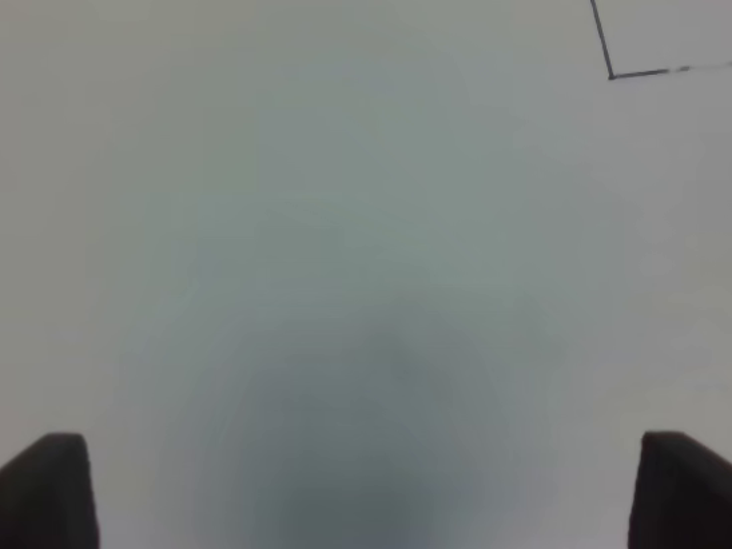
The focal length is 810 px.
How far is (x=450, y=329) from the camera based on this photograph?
440 millimetres

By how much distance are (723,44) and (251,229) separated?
0.307 meters

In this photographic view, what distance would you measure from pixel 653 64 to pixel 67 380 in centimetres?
38.2

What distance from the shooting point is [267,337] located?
435 millimetres

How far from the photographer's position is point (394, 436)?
0.421 meters

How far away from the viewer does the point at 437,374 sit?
432mm

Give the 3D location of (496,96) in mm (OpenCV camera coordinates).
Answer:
(77, -106, 483)

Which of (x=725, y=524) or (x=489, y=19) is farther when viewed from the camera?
(x=489, y=19)

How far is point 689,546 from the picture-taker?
0.109 meters

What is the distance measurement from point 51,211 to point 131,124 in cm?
6.7

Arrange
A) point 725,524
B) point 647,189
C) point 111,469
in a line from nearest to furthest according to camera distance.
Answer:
point 725,524 < point 111,469 < point 647,189

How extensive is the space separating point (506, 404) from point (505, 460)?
29 millimetres

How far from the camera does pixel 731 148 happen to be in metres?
0.479

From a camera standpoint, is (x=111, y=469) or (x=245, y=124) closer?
(x=111, y=469)

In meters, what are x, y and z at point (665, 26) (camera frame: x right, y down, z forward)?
(0.183, -0.152, 0.502)

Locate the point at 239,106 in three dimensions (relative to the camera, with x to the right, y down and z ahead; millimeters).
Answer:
(-74, -99, 475)

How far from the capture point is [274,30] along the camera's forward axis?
0.491 metres

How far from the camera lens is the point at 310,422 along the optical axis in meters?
0.422

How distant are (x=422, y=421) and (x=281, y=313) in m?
0.095

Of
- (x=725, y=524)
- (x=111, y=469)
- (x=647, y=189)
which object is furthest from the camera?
(x=647, y=189)

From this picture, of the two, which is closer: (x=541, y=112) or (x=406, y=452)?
(x=406, y=452)

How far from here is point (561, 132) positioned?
1.568 feet
